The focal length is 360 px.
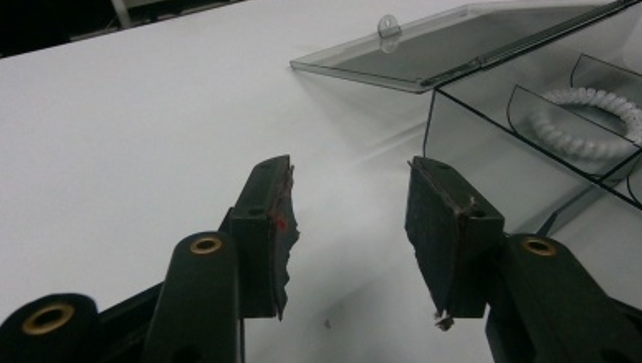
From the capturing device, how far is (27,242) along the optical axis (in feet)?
0.497

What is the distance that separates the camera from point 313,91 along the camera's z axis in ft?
0.748

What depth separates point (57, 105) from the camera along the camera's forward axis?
0.740 feet

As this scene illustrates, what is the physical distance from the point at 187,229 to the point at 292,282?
2.09 inches

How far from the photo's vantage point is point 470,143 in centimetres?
15.9

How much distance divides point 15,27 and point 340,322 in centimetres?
160.1

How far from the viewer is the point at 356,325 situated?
124mm

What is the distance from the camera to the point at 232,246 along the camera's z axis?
0.070 meters

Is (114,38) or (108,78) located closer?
(108,78)

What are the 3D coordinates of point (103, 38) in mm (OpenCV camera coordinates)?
(-181, -119, 293)

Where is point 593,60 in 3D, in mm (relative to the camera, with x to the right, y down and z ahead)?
(152, -67, 199)

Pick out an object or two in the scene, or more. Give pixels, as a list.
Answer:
- box wall (479, 133)

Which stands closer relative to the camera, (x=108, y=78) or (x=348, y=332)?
(x=348, y=332)

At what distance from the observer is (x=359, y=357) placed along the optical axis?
117 mm

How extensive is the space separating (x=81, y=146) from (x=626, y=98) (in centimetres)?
30.9

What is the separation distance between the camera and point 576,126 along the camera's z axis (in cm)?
19.0

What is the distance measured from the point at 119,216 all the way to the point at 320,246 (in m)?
0.092
